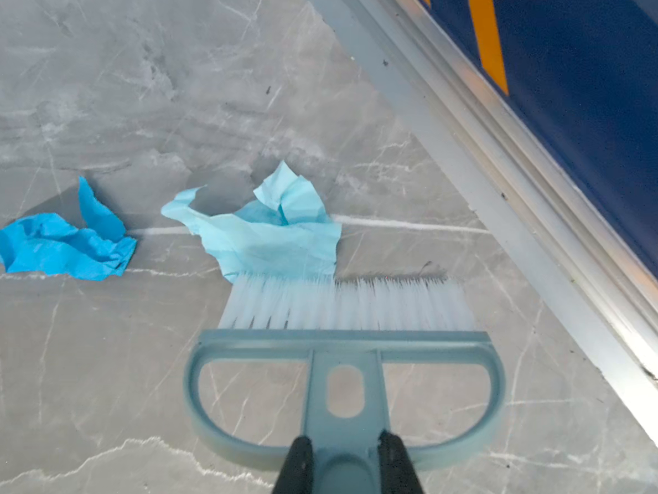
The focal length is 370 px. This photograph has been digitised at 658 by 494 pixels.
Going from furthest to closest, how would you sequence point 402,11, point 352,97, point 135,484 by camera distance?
point 402,11 > point 352,97 > point 135,484

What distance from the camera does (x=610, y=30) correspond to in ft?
0.549

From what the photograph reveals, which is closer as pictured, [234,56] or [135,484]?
[135,484]

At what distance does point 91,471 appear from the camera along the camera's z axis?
0.168 meters

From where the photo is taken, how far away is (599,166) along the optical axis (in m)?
0.215

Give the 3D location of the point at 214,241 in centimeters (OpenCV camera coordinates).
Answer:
(-5.2, -0.3, 17.5)

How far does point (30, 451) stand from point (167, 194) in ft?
0.396

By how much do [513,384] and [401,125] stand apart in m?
0.130

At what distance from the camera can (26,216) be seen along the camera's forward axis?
0.192 metres

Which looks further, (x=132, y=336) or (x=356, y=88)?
(x=356, y=88)

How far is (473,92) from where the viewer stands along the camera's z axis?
0.247 metres

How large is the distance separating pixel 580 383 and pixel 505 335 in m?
0.039

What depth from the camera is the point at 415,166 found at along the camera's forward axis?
190 millimetres

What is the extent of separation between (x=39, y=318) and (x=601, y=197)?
1.032ft

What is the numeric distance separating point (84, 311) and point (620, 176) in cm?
29.1

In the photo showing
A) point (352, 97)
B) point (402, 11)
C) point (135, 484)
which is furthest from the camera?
point (402, 11)

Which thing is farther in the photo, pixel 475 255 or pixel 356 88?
pixel 356 88

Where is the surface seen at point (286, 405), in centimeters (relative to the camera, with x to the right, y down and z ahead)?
(-1.9, 6.6, 17.0)

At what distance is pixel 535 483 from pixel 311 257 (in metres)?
0.136

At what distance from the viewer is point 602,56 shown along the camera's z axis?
0.177m

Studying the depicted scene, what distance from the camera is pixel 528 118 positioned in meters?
0.241

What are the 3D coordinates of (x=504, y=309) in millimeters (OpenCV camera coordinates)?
(84, 28, 174)

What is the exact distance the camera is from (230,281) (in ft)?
0.587
